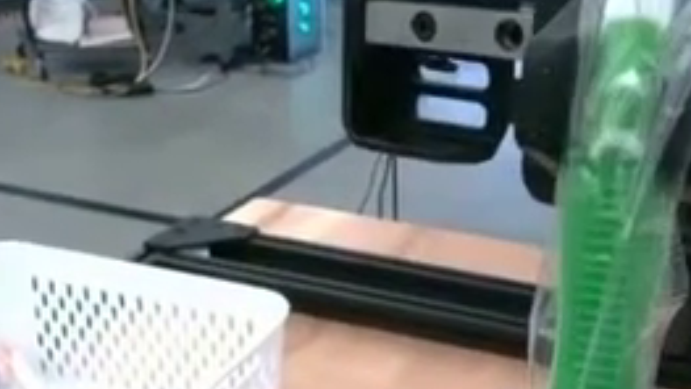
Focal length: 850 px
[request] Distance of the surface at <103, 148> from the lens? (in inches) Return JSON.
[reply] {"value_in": 142.4}
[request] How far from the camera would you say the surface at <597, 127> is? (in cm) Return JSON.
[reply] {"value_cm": 8.8}
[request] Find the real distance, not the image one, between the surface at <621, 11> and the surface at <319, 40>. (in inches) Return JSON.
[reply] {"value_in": 197.2}
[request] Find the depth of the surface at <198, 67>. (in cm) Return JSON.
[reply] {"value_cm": 489.3}
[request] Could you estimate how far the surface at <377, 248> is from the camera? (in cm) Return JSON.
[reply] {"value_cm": 68.8}
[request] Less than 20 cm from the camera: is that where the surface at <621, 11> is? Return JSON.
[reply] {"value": true}
